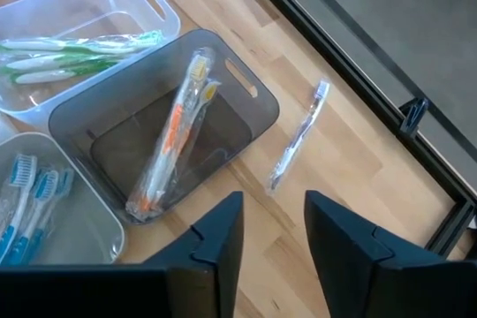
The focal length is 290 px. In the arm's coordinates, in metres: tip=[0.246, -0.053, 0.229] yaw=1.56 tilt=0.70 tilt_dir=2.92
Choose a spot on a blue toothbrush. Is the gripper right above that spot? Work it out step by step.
Blue toothbrush: pixel (23, 172)
Going straight down, the gripper lands at: (225, 237)
Offset right in the picture ~ -0.191 m
Offset up in the picture ~ 0.051 m
Picture right, in the arm's axes = (cos(yaw), sin(yaw)) = (cos(1.56), sin(1.56)) = (0.011, 1.000)
Picture up, in the arm's axes = (-sin(yaw), cos(yaw)) = (-1.000, 0.011)
Move = offset right * picture right + offset up * picture up = -0.191 * (0.011, 1.000) + 0.051 * (-1.000, 0.011) = (-0.053, -0.190) m
Goal = tip + move = (0.246, -0.053) + (-0.053, -0.190) = (0.193, -0.243) m
Length of the move = sqrt((-0.053)**2 + (-0.190)**2) = 0.197 m
Lined up (within 0.02 m)? 0.197 >= 0.02, so no
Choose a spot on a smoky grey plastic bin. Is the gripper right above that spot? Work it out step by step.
Smoky grey plastic bin: pixel (87, 238)
Going straight down, the gripper lands at: (225, 237)
Offset right in the picture ~ -0.146 m
Offset up in the picture ~ -0.004 m
Picture right, in the arm's axes = (cos(yaw), sin(yaw)) = (cos(1.56), sin(1.56)) = (0.011, 1.000)
Picture up, in the arm's axes = (-sin(yaw), cos(yaw)) = (-1.000, 0.011)
Move = offset right * picture right + offset up * picture up = -0.146 * (0.011, 1.000) + (-0.004) * (-1.000, 0.011) = (0.002, -0.146) m
Goal = tip + move = (0.246, -0.053) + (0.002, -0.146) = (0.248, -0.199) m
Length of the move = sqrt(0.002**2 + (-0.146)**2) = 0.146 m
Lined up (within 0.02 m)? 0.146 >= 0.02, so no
